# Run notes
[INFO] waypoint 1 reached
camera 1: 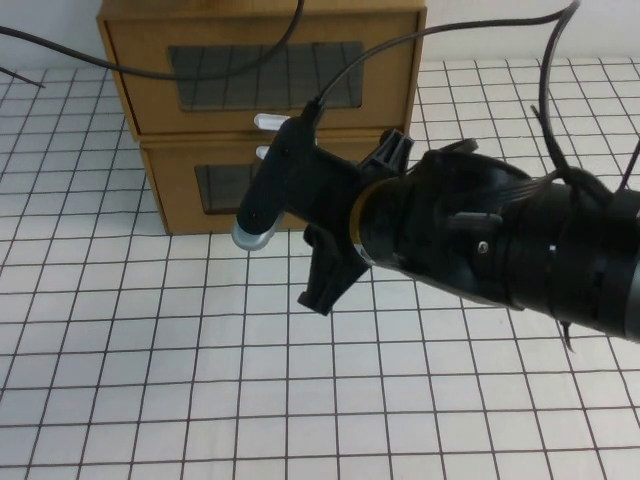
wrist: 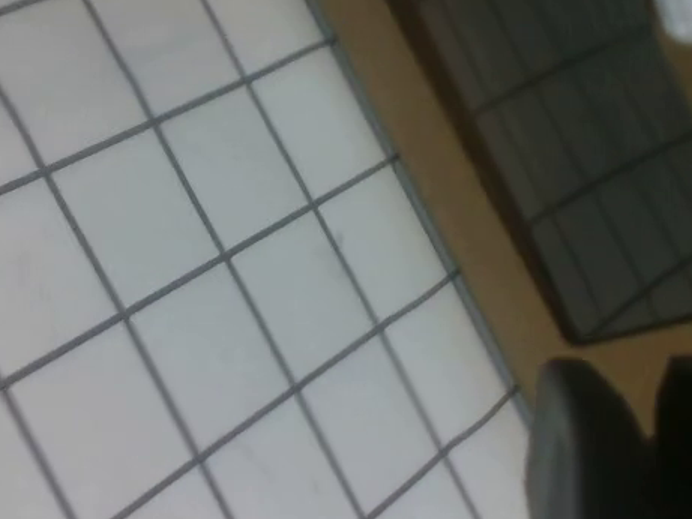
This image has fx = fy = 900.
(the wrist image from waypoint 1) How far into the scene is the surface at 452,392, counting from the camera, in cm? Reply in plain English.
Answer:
The depth is 34.1cm.
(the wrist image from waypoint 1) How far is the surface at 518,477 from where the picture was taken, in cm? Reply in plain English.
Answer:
Roughly 34.8cm from the viewpoint.
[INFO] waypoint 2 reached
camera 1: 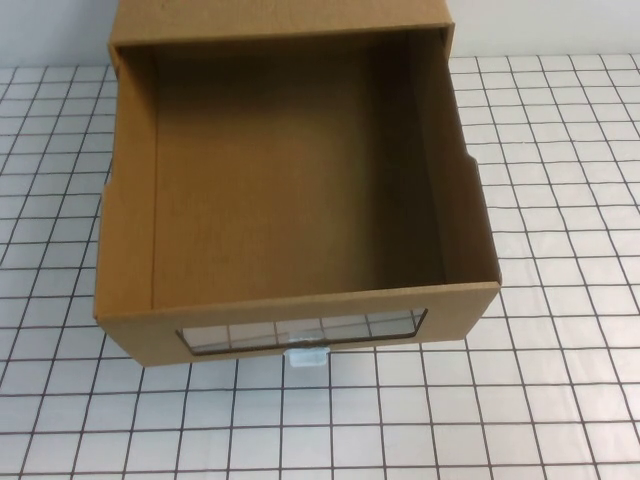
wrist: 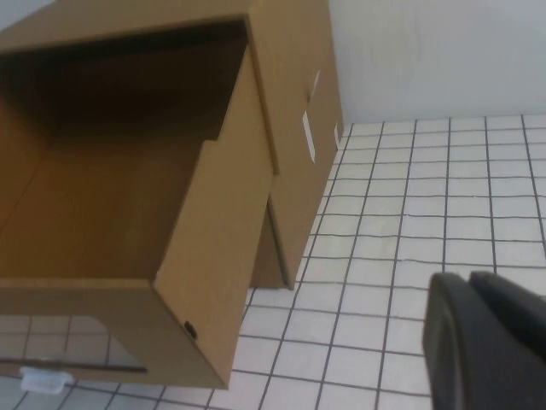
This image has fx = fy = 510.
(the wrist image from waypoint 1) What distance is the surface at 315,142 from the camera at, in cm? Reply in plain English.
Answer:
That's 33.3cm.
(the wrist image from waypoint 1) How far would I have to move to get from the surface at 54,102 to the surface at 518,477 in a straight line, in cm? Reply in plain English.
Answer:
The distance is about 21.5cm.
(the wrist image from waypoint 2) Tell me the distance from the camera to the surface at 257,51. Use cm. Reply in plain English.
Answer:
I'd say 39.9cm.
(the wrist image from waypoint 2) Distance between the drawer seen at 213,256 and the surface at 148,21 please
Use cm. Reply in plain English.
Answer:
That's roughly 21.5cm.
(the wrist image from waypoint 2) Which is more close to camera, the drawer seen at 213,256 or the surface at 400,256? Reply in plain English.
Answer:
The drawer seen at 213,256, it seems.
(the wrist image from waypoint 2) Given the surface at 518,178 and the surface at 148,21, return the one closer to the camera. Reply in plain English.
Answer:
The surface at 148,21 is closer.
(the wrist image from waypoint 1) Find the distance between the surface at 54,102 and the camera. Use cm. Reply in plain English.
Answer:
Roughly 27.9cm from the viewpoint.
